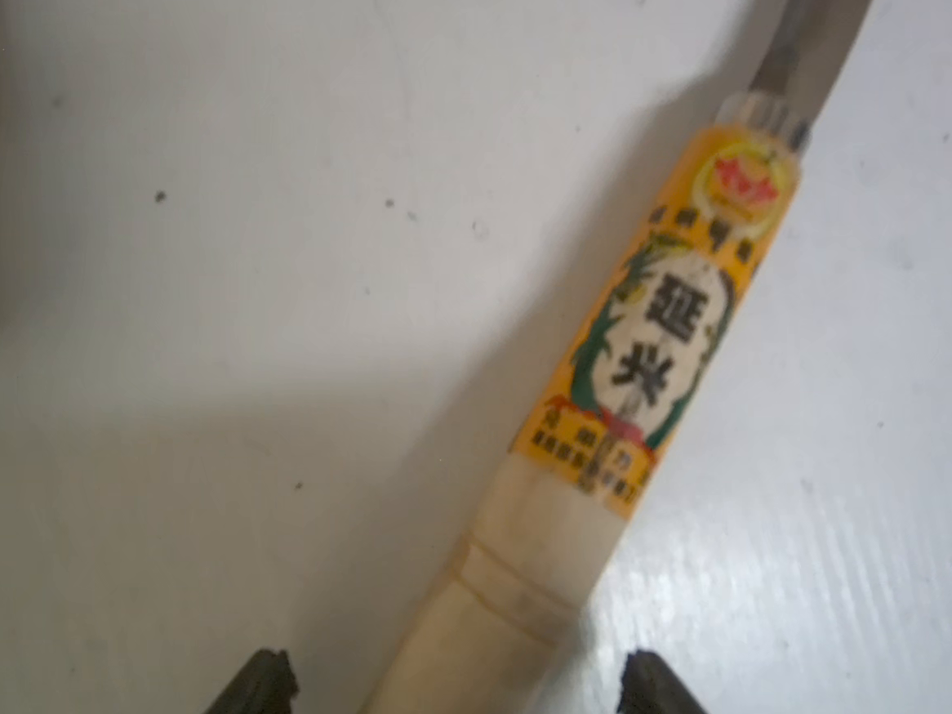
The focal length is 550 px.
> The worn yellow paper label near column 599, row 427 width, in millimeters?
20
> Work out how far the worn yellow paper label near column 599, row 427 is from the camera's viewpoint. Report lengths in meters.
0.089
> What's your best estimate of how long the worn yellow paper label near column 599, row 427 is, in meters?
0.064
